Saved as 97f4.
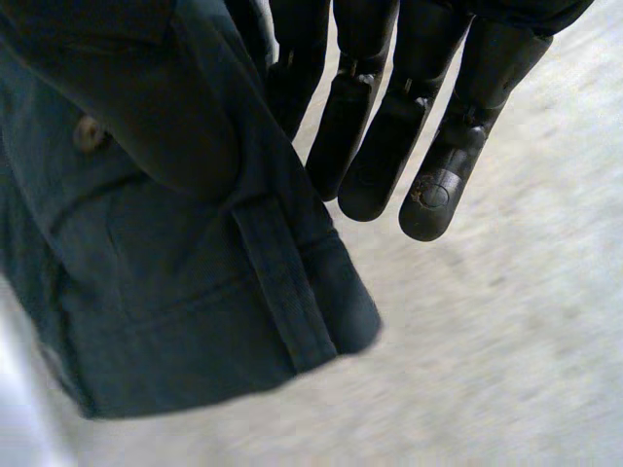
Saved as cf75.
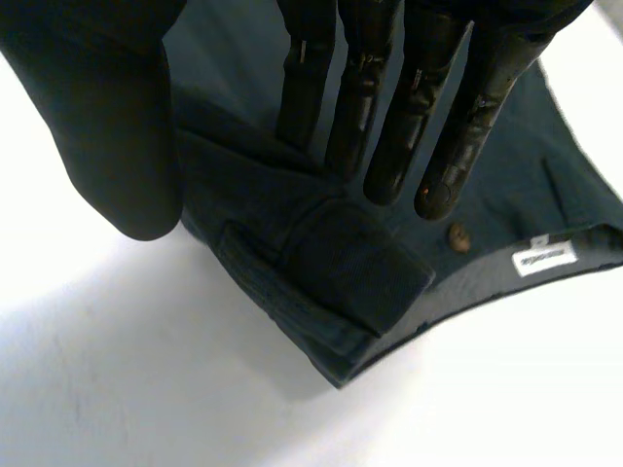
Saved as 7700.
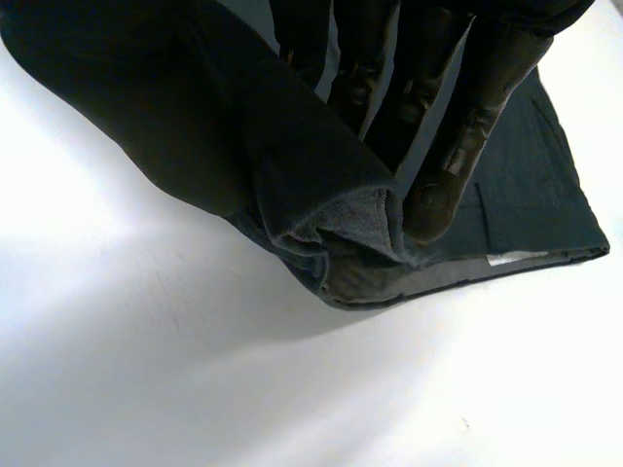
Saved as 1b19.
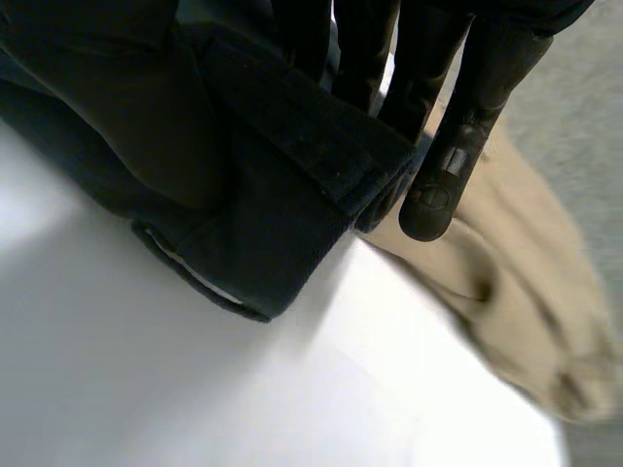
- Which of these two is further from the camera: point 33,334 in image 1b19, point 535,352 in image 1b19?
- Point 535,352 in image 1b19
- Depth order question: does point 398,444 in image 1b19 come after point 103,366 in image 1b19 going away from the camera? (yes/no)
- Yes
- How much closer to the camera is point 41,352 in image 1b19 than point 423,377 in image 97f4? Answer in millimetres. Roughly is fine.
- 390 mm
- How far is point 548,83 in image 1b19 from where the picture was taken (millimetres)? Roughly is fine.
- Approx. 554 mm
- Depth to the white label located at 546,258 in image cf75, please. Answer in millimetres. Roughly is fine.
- Approx. 271 mm
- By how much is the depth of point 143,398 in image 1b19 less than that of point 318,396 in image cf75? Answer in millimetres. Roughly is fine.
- 54 mm
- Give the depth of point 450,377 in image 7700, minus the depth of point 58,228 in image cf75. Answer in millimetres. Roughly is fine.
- 82 mm
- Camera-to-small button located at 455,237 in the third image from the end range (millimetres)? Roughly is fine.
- Approx. 242 mm
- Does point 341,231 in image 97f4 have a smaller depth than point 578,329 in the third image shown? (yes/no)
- No
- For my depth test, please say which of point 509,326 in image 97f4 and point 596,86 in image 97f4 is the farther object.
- Point 596,86 in image 97f4
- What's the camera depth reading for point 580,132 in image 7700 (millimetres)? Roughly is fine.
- Approx. 421 mm
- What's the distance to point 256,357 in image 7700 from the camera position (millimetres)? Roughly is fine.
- Approx. 202 mm
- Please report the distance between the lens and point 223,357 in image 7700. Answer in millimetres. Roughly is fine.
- Approx. 196 mm
